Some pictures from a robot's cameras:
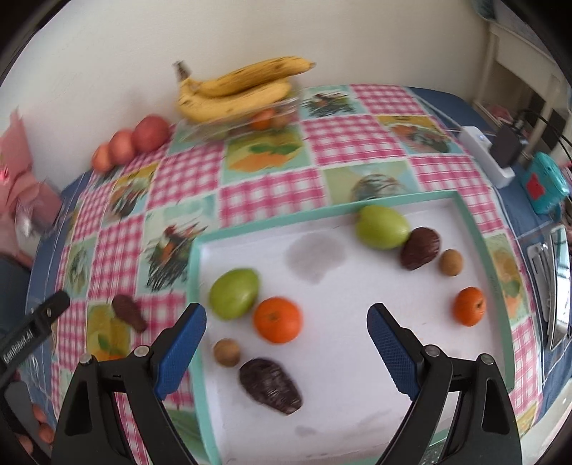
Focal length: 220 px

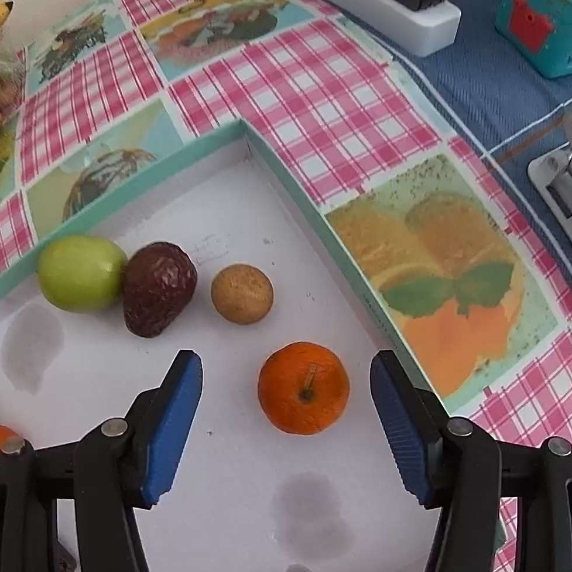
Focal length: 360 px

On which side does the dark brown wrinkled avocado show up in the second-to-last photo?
Right

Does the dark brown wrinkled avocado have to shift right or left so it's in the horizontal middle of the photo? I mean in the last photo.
Right

